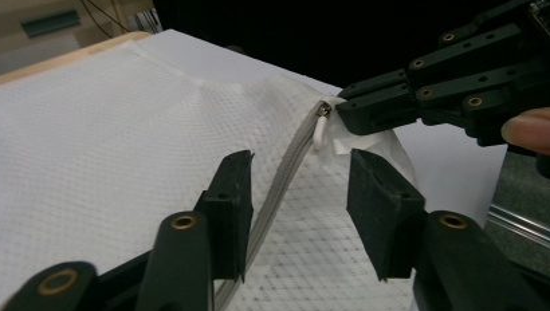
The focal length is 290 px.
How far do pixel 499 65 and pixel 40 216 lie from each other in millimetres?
312

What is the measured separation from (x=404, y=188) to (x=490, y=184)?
0.215 meters

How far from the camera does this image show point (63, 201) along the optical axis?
22.4cm

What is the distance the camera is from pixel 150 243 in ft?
0.651

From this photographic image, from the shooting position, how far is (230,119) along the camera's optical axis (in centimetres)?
30.2

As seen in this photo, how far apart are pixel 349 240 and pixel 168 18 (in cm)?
137.6

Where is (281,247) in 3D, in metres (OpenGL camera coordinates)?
(0.004, -0.062, -0.196)

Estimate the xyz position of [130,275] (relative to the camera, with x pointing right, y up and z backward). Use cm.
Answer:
(-3.3, -2.8, -6.7)

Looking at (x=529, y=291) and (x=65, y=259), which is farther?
(x=65, y=259)

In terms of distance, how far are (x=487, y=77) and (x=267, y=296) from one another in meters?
0.165

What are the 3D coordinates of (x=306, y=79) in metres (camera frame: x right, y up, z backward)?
(0.039, 0.094, -0.364)

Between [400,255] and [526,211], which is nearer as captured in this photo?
[400,255]

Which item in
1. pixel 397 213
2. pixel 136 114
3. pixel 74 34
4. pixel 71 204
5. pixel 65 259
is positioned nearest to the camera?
pixel 397 213

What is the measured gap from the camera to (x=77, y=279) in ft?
0.179

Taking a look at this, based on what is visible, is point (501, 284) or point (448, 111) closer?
point (501, 284)

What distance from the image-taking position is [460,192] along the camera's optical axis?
231mm

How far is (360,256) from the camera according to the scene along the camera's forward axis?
18.8 centimetres

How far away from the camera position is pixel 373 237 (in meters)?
0.084

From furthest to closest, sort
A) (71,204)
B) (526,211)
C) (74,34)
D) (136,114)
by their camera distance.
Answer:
(74,34), (526,211), (136,114), (71,204)

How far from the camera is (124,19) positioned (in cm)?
134.9

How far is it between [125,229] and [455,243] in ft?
0.683

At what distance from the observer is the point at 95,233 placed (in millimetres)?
204

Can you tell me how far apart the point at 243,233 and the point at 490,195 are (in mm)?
231
